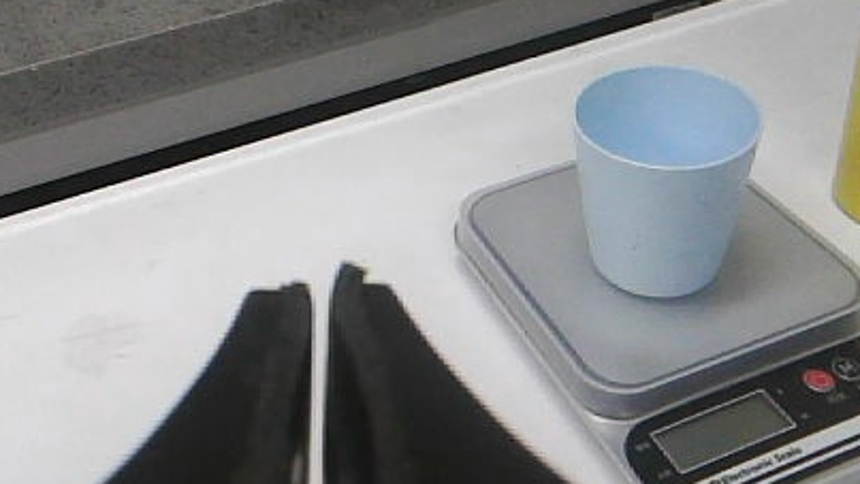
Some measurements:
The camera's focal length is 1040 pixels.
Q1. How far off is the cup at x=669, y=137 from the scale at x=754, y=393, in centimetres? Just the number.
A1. 11.3

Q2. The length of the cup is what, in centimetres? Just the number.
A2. 10.1

